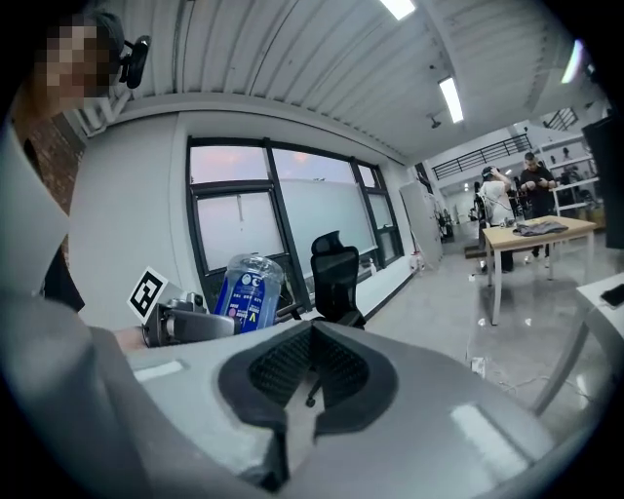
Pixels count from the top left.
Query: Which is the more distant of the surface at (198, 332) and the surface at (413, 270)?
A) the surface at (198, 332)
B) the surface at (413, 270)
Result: B) the surface at (413, 270)
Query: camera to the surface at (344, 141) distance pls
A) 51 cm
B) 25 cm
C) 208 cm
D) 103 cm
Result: C) 208 cm
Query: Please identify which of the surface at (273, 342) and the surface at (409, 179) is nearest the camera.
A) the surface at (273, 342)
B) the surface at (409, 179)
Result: A) the surface at (273, 342)
